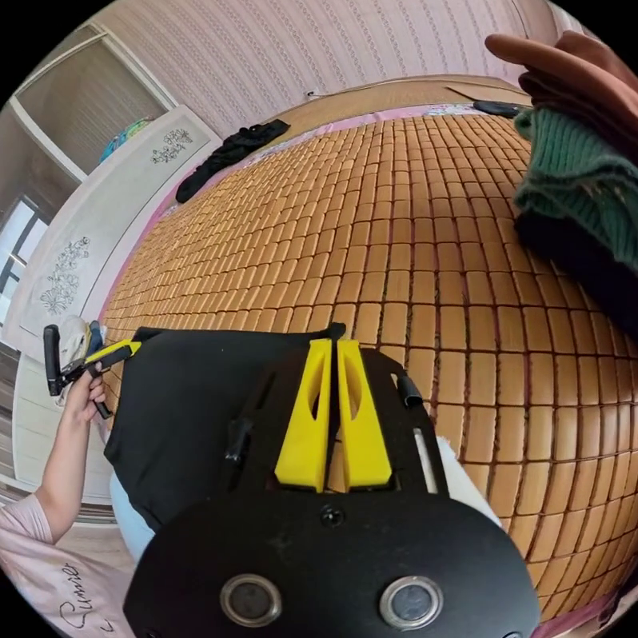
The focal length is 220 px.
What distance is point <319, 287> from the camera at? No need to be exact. 11 in.
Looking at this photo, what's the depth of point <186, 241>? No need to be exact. 24 in.
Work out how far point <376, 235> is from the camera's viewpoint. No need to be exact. 11 in.
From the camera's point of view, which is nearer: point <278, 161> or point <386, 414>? Point <386, 414>.
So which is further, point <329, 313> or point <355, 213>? Point <355, 213>.
